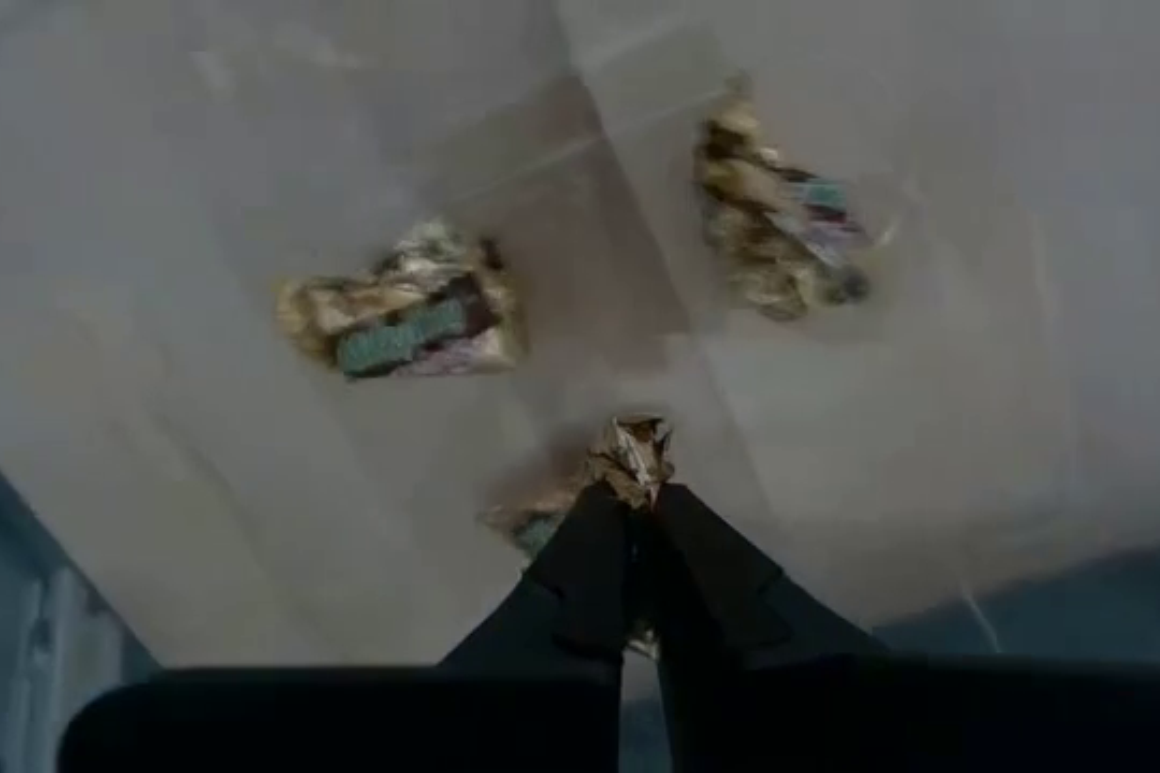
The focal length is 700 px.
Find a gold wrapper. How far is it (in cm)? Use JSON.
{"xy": [424, 318], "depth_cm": 14.8}
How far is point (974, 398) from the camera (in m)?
0.158
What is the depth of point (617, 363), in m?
0.164
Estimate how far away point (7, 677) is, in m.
0.229
